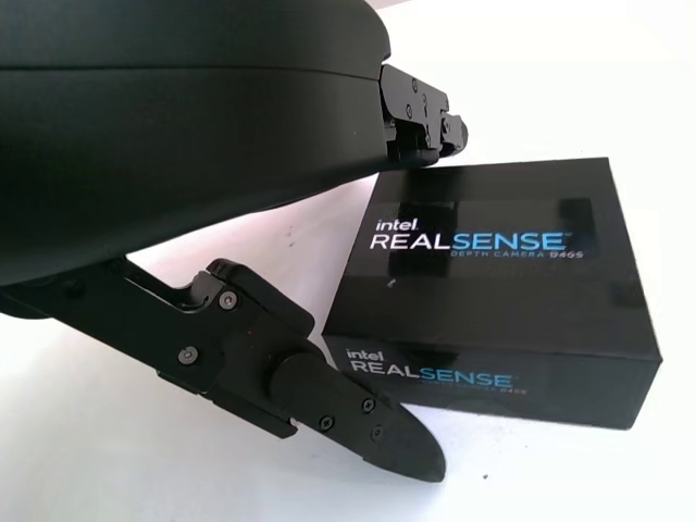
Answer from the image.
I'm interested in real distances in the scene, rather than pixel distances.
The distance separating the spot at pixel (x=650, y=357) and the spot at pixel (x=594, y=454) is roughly 1.8 in.
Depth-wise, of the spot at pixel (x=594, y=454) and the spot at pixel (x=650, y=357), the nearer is the spot at pixel (x=650, y=357).
